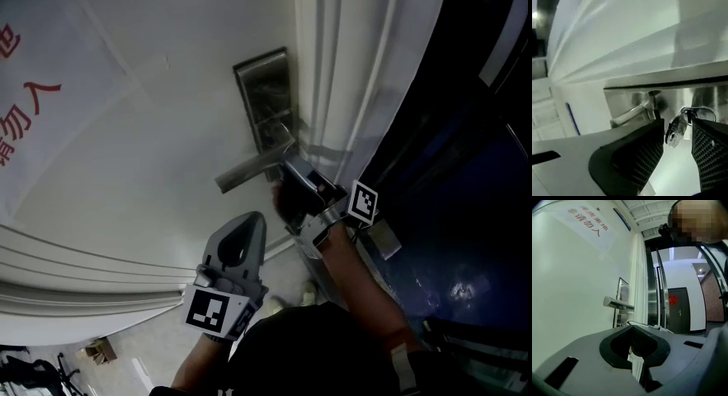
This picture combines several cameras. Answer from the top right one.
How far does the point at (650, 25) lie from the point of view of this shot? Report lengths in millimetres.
Around 83 mm.
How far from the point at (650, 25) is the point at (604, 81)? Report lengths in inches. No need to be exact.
That's roughly 7 in.
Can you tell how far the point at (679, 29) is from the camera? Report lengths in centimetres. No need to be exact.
It's roughly 7 cm from the lens.
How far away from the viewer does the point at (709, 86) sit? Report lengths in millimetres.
It's about 89 mm away.
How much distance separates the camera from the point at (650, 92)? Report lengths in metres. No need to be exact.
Maybe 0.15 m.
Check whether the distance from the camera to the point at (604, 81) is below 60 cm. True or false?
true
